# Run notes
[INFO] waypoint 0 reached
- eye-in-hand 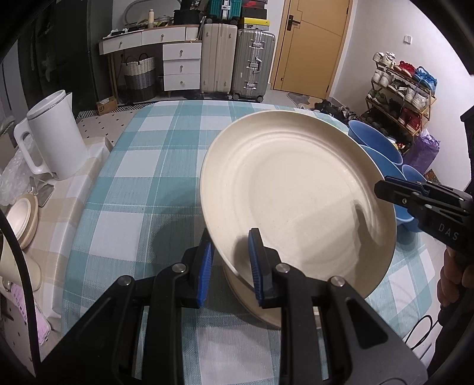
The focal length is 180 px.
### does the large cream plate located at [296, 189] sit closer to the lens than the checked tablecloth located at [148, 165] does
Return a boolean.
True

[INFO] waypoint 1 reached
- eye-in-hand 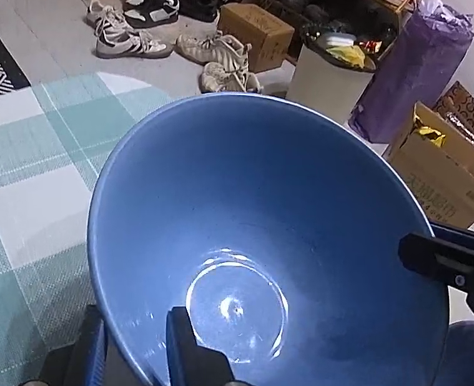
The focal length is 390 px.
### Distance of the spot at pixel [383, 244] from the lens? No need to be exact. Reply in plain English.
Around 0.20 metres.

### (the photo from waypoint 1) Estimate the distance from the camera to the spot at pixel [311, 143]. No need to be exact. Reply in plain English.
Maybe 0.20 metres.

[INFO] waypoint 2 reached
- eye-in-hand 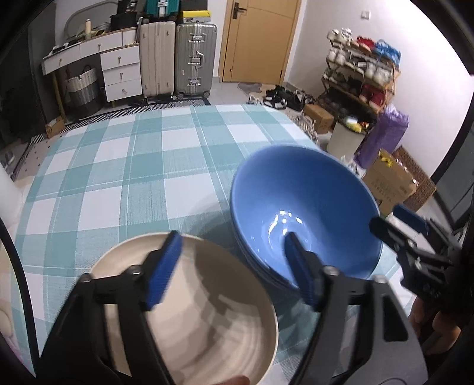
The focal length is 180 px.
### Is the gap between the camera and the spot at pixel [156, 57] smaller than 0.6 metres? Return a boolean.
False

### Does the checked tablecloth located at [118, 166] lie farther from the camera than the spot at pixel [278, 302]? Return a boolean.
True

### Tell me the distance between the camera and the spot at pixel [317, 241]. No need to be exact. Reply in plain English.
Its depth is about 0.22 metres.

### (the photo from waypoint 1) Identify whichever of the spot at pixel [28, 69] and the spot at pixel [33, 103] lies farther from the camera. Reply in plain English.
The spot at pixel [28, 69] is deeper.

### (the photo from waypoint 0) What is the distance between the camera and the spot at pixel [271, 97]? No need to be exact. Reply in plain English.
2.00 metres or so.

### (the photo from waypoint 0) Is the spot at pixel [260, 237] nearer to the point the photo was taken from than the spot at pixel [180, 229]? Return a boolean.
True

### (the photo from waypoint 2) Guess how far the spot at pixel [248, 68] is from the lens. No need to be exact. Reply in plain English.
About 2.10 metres.

